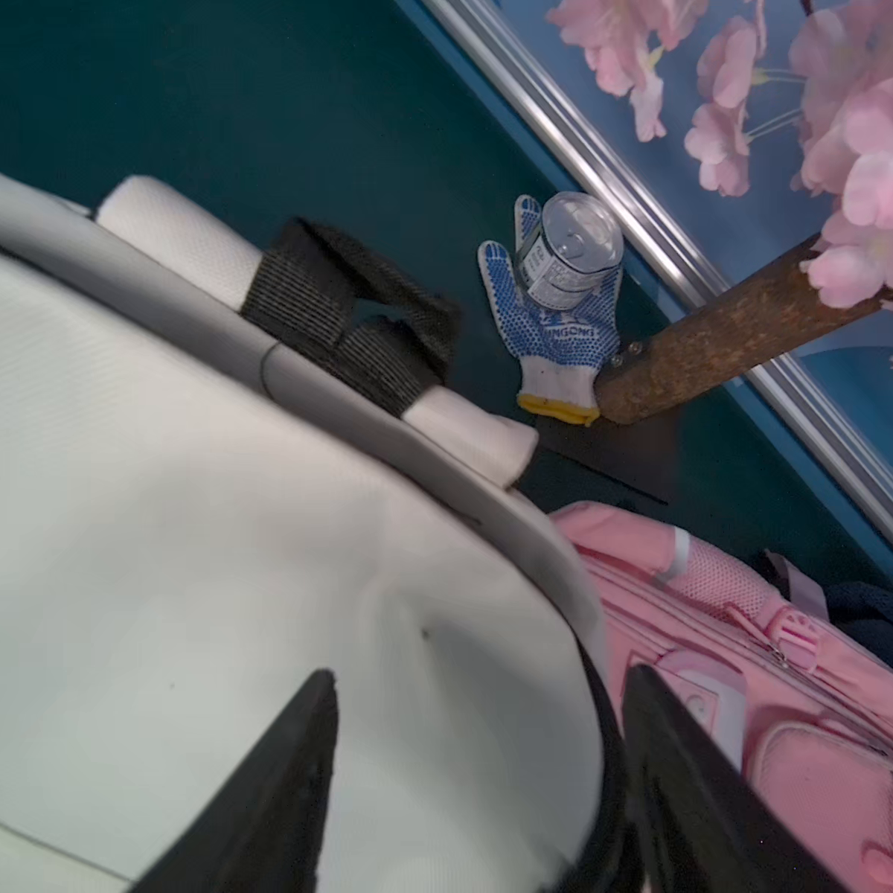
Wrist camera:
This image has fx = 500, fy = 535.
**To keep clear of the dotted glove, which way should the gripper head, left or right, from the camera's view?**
Left

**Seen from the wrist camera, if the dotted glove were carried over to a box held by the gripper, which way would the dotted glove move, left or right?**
Left

